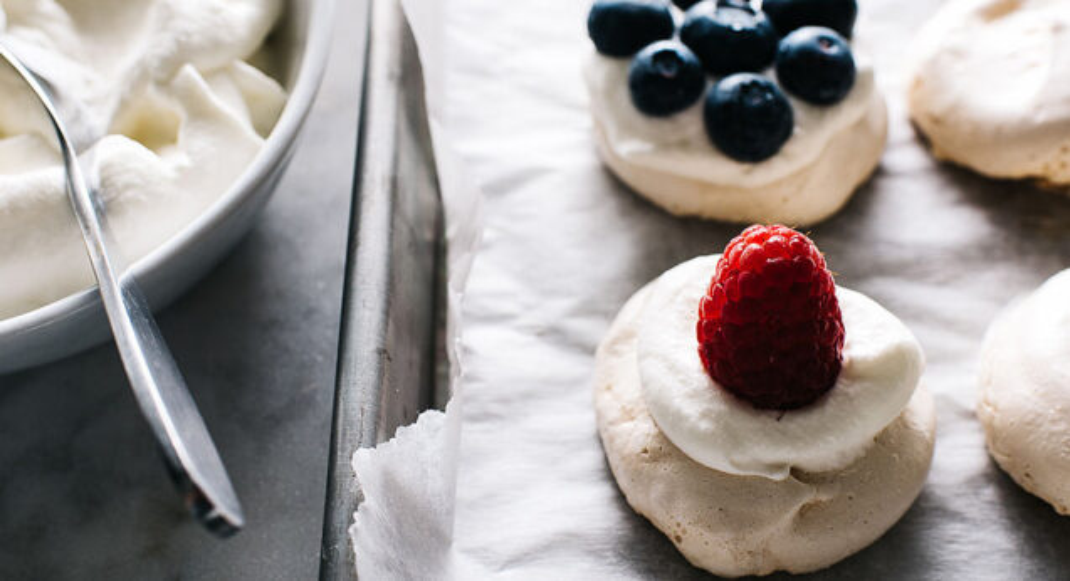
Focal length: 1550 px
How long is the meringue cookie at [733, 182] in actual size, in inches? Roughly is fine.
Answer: 2 in
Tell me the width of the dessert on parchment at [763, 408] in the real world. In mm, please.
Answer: 54 mm
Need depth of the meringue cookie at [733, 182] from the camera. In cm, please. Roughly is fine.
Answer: 29 cm
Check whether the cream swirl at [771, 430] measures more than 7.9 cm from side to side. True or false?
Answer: false
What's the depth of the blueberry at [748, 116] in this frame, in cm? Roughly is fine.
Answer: 28 cm
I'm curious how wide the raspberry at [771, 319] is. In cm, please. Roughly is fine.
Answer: 2 cm
